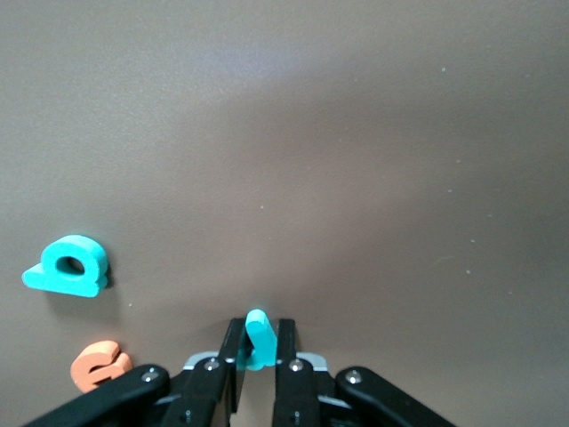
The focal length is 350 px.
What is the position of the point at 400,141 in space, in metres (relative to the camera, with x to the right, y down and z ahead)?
(0.044, -0.028, 0.132)

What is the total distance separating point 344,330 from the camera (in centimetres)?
15.7

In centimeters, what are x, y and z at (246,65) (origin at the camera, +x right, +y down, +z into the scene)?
(-1.5, -5.5, 12.6)

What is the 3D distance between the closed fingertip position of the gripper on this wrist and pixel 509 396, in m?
0.122

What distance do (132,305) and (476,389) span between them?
0.549 ft

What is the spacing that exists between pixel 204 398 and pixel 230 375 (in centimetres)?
3.0

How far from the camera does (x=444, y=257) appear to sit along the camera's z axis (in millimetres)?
145

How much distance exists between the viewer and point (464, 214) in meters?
0.140

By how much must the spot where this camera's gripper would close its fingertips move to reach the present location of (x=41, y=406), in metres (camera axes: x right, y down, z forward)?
(-0.114, 0.038, 0.010)

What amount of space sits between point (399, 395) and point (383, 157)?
3.26 inches

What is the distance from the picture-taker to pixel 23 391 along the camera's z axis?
0.171 m

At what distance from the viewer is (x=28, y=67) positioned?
12.8 centimetres

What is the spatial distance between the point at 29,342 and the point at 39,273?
0.151 feet

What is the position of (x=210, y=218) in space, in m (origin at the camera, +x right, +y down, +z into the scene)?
(-0.032, 0.001, 0.143)

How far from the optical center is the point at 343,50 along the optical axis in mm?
124

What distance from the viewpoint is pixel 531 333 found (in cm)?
15.4

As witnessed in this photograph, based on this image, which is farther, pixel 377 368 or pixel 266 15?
pixel 377 368

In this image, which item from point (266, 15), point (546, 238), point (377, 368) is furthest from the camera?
point (377, 368)

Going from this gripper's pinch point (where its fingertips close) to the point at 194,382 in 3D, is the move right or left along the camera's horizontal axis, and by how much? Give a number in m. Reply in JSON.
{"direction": "left", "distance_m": 0.019}

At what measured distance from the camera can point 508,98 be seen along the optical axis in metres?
0.127

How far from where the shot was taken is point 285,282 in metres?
0.150

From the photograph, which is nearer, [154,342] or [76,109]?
[76,109]

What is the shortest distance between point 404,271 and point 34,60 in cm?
16.7

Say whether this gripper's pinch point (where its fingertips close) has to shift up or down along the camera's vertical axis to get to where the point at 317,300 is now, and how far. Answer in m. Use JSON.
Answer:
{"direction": "up", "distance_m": 0.022}

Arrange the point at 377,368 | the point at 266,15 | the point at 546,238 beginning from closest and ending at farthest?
the point at 266,15 → the point at 546,238 → the point at 377,368

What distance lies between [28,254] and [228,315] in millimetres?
92

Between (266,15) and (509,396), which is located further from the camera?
(509,396)
